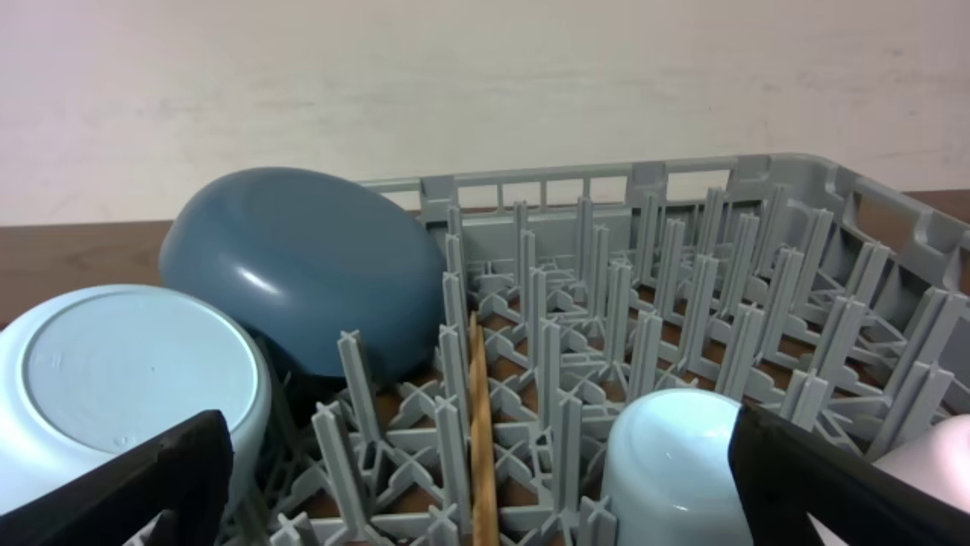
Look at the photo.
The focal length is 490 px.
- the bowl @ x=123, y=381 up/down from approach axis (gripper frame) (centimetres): down: 4.4
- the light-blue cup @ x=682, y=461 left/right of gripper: right
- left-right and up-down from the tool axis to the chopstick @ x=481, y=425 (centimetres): left: 0.1; down: 12.6
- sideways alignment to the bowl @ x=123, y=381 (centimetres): left: 13.6
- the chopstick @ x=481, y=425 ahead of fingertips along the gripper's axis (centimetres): 14.8
